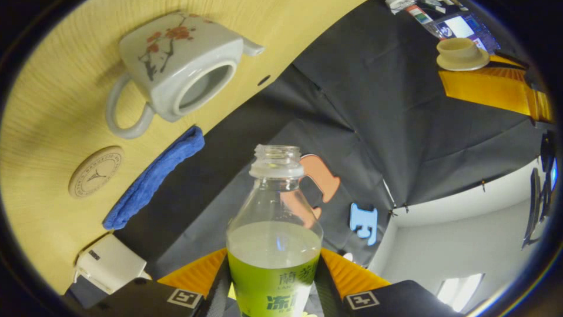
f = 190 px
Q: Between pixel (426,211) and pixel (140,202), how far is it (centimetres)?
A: 239.6 cm
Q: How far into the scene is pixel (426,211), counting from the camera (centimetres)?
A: 159.1 cm
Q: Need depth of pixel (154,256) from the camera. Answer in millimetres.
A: 447 mm
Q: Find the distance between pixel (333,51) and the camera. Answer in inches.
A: 26.4 in
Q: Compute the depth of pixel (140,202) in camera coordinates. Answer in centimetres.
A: 31.6 cm
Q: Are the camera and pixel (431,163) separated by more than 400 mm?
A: yes
